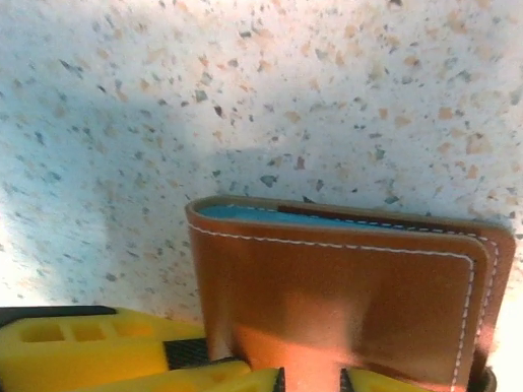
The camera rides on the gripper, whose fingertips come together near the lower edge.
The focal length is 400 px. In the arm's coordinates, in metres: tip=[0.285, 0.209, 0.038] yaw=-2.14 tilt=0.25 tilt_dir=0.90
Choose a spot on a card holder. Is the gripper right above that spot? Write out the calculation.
Card holder: pixel (316, 289)
Where the gripper would land: (323, 357)
Gap right in the picture: about -0.002 m
Gap up in the picture: about 0.020 m
Picture right, in the arm's axes = (cos(yaw), sin(yaw)) = (cos(-2.14), sin(-2.14)) = (-0.539, -0.842)
Picture up, in the arm's axes = (-sin(yaw), cos(yaw)) = (0.842, -0.539)
Move = gap right * picture right + gap up * picture up = -0.002 * (-0.539, -0.842) + 0.020 * (0.842, -0.539) = (0.018, -0.009) m
Target = tip + move = (0.285, 0.209) + (0.018, -0.009) = (0.303, 0.200) m
Distance to move = sqrt(0.018^2 + (-0.009)^2) = 0.02012 m
Lined up (within 0.02 m)? 0.02012 >= 0.02, so no
